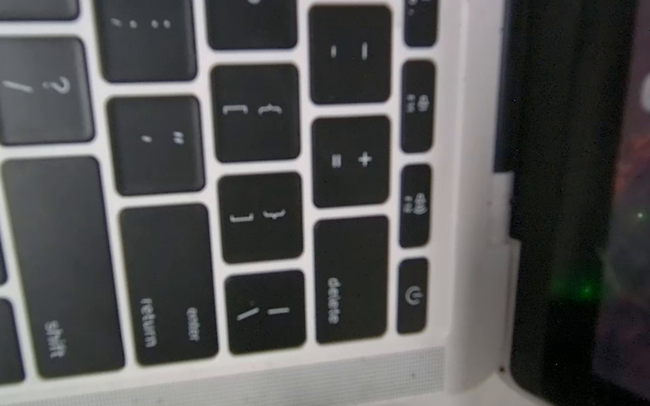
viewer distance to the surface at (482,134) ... 3.1 inches
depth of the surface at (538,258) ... 3.3 inches
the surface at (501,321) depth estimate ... 3.5 inches
